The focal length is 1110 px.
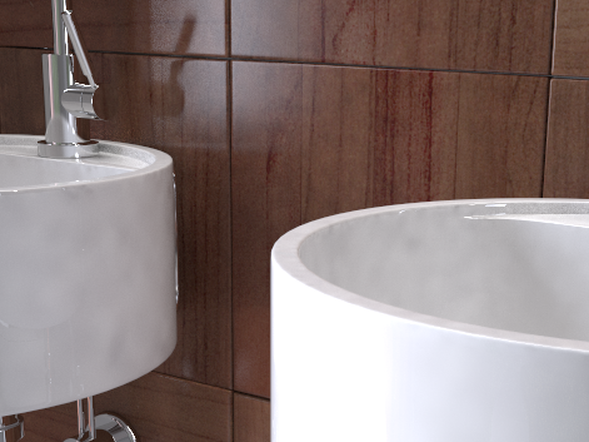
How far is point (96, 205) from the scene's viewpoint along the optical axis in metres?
0.86

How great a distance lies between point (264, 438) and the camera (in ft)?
3.52

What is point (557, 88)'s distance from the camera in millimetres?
846

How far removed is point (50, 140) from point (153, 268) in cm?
23

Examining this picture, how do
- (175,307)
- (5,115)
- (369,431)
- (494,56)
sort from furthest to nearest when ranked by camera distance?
(5,115)
(175,307)
(494,56)
(369,431)

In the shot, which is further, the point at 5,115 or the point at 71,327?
the point at 5,115

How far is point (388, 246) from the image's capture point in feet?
2.47

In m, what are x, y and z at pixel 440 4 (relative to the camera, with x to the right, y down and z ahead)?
(0.12, -0.17, 0.90)

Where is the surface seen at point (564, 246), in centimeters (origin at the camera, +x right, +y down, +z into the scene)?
(19, 2, 77)

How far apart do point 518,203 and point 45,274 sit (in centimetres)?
35

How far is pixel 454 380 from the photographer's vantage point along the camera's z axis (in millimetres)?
453

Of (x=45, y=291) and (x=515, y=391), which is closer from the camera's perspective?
(x=515, y=391)

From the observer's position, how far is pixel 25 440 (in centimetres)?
129

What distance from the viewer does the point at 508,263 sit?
794 millimetres

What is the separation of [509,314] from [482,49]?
0.22 metres

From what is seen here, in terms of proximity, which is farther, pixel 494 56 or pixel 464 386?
pixel 494 56

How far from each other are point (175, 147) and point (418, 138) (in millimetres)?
270

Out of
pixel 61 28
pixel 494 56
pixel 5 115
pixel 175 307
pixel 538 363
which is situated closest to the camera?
pixel 538 363

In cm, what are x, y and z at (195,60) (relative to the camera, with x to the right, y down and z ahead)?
(-9, -15, 106)

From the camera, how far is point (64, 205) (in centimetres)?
84

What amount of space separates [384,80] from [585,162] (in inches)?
7.5

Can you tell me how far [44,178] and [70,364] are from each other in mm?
279

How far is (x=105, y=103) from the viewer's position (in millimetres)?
1069
